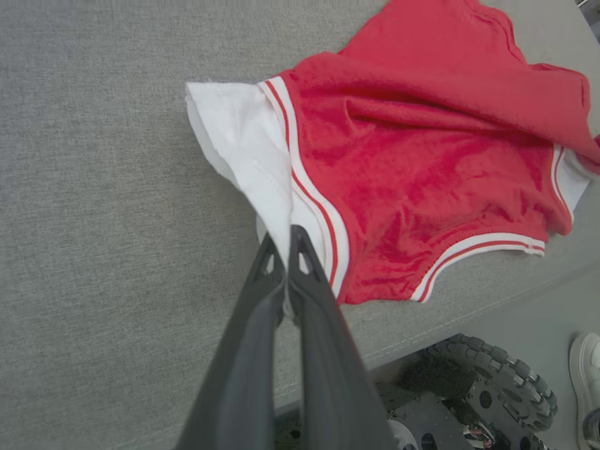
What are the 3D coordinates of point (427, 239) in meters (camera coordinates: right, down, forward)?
(0.094, 0.011, 0.234)

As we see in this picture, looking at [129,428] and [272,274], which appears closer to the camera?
[272,274]

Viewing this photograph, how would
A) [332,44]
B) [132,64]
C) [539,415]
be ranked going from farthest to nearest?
1. [539,415]
2. [332,44]
3. [132,64]

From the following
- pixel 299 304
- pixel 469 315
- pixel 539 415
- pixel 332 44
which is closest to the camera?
pixel 299 304

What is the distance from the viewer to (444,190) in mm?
238

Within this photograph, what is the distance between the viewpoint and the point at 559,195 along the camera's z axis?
31.8 cm

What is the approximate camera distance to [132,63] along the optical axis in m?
0.174

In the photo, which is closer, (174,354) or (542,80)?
(174,354)

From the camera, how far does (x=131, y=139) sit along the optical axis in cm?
16.7

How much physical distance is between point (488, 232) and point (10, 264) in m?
0.331

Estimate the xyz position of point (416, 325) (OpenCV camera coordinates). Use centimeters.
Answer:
(8.8, 7.6, 24.1)

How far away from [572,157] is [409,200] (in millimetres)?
254

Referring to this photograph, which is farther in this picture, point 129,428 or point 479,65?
point 479,65

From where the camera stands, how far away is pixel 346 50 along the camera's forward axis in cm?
23.2

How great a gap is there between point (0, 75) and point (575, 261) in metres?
0.505

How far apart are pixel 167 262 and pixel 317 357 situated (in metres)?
0.131

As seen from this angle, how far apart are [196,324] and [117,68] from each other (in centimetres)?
16.0

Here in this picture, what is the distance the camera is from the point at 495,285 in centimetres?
27.9

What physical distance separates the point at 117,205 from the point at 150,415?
119 mm

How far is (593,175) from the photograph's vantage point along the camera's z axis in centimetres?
35.2

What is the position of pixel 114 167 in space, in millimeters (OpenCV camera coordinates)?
(-105, -33, 162)

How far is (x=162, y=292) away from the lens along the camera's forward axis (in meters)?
0.167

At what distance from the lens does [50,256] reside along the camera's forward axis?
146mm
